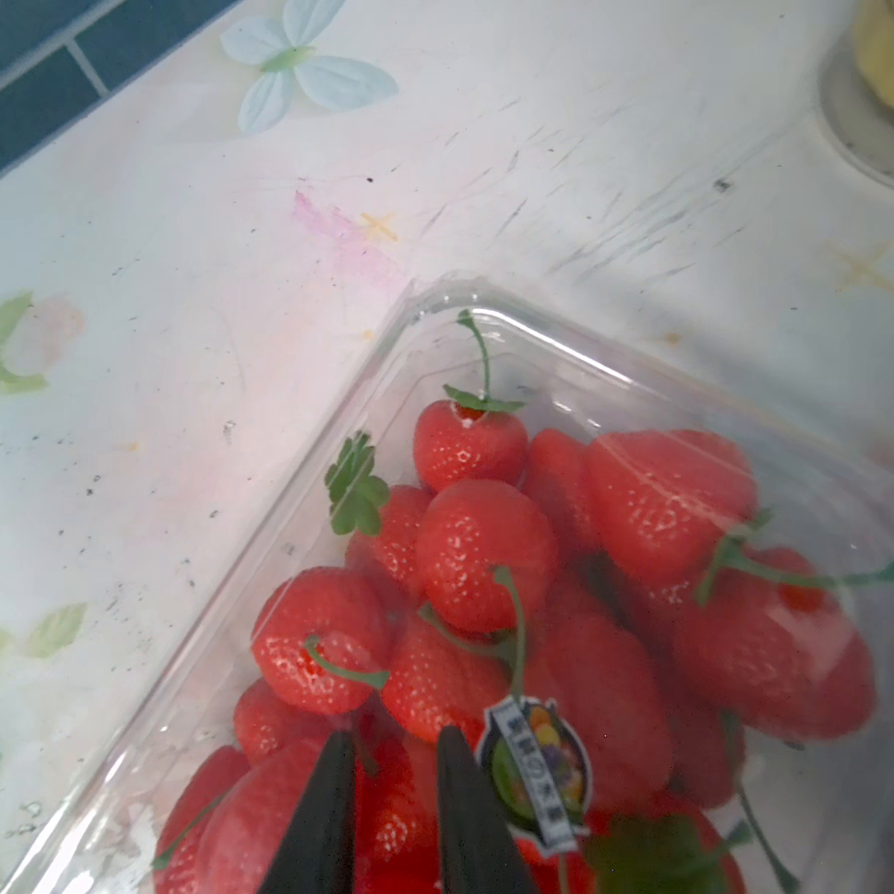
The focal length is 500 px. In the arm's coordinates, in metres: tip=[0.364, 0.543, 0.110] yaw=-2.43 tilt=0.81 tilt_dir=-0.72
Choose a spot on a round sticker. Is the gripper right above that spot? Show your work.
Round sticker: at (537, 774)
Going straight down, the gripper lands at: (406, 721)
Offset right in the picture ≈ 0.028 m
Offset up in the picture ≈ -0.003 m
Picture right, in the arm's axes = (cos(yaw), sin(yaw)) = (cos(-2.43), sin(-2.43)) = (-0.757, -0.653)
Picture up, in the arm's axes = (-sin(yaw), cos(yaw)) = (0.653, -0.757)
Move = offset right × picture right + offset up × picture up = 0.028 × (-0.757, -0.653) + (-0.003) × (0.653, -0.757) = (-0.023, -0.016) m
New position = tip + move = (0.364, 0.543) + (-0.023, -0.016) = (0.341, 0.527) m
Distance to move = √((-0.023)² + (-0.016)²) = 0.028 m
Lined up (within 0.02 m)? 0.028 ≥ 0.02, so no
